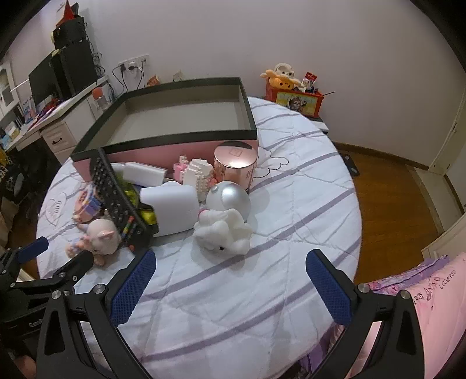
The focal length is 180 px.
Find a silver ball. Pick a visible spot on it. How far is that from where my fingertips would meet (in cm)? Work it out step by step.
Where the fingertips would meet: pixel (230, 249), depth ≈ 12.9 cm
Silver ball: pixel (225, 195), depth ≈ 16.2 cm
Forward = object depth − fingertip depth = 16.2 − 12.9 = 3.3 cm
Right of the fingertips ≈ -0.4 cm
Down from the fingertips ≈ -4.1 cm
Straight-line distance = √(forward² + right² + down²) = √(3.3² + (-0.4)² + (-4.1)²) = 5.3 cm
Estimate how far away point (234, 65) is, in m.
0.910
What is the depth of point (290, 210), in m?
0.196
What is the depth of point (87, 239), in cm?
14.0
